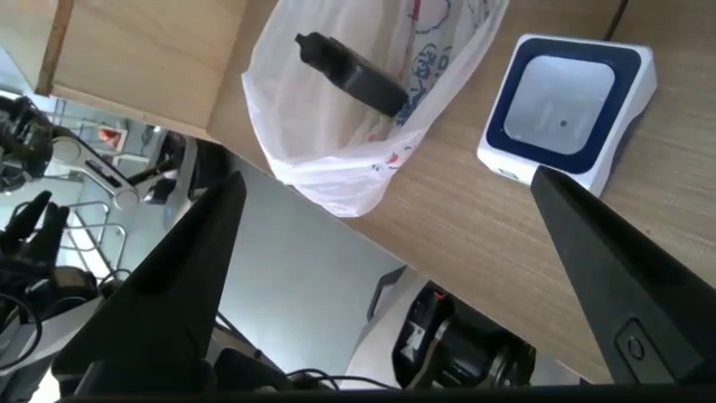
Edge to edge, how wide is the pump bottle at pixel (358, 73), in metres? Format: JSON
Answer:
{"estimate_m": 0.037}
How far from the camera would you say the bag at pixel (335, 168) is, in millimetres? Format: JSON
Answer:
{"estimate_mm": 348}
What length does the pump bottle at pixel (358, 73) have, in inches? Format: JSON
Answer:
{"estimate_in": 5.6}
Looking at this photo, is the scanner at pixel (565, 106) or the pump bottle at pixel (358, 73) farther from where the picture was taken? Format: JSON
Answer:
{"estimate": "pump bottle"}
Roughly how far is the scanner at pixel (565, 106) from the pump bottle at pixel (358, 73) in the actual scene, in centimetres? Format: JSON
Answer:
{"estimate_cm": 19.1}
